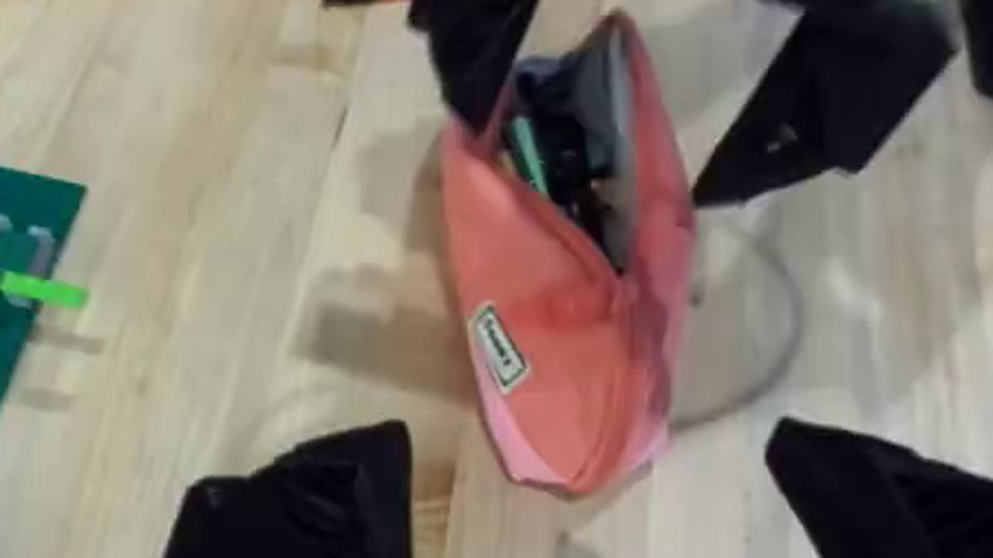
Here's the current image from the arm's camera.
1. How broad is the bag at column 574, row 301?
About 10.5 centimeters
